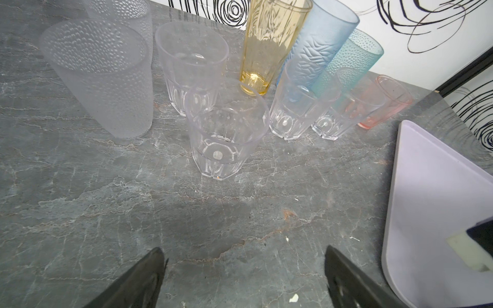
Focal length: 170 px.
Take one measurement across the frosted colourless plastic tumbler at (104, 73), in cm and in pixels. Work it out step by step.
Real size ~ 8.0 cm
Edge pixels: (75, 96), (145, 41)
Apparent size = sqrt((145 - 75)**2 + (96 - 41)**2) = 89 px
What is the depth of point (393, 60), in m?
0.547
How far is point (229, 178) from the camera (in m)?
0.231
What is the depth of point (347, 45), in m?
0.285
